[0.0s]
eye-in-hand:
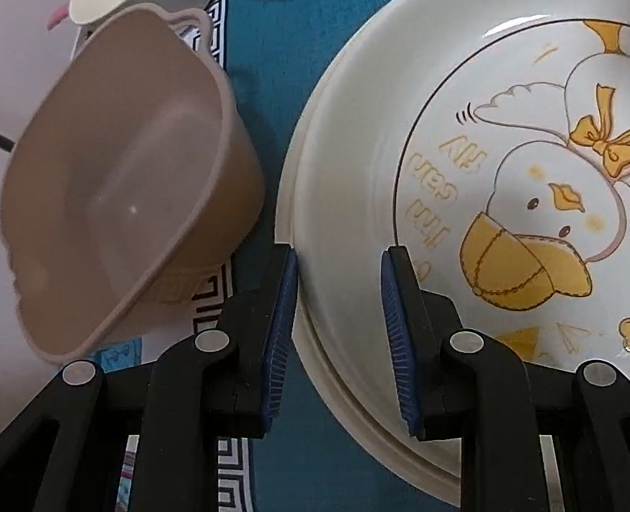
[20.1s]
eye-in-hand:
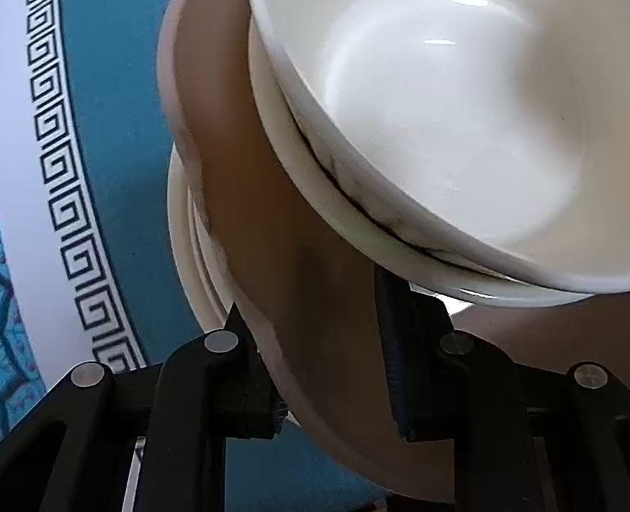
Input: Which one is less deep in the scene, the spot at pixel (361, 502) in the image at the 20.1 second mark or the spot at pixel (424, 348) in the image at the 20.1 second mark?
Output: the spot at pixel (424, 348) in the image at the 20.1 second mark
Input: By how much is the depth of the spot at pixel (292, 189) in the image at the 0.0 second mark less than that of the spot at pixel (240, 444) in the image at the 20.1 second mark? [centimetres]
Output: 3.1 cm
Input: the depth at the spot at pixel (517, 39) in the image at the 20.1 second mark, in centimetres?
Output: 10.3 cm
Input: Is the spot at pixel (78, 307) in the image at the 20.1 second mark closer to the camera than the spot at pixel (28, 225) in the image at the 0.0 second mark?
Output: yes
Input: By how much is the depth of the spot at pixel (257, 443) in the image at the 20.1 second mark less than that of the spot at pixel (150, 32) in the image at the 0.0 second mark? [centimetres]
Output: 2.6 cm
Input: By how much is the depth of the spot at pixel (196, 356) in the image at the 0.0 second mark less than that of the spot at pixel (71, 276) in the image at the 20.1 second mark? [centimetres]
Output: 8.6 cm
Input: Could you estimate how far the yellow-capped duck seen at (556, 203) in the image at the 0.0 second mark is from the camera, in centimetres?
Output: 12.5 cm
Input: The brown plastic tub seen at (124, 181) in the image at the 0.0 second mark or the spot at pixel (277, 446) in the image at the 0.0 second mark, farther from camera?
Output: the brown plastic tub seen at (124, 181) in the image at the 0.0 second mark
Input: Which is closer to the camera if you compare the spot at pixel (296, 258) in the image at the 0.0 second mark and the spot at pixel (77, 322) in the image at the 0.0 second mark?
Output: the spot at pixel (296, 258) in the image at the 0.0 second mark
